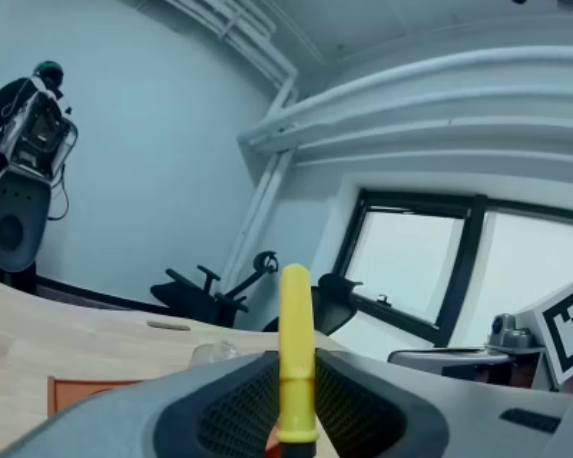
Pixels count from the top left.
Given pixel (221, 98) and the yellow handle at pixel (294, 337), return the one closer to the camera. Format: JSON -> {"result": "yellow handle at pixel (294, 337)"}
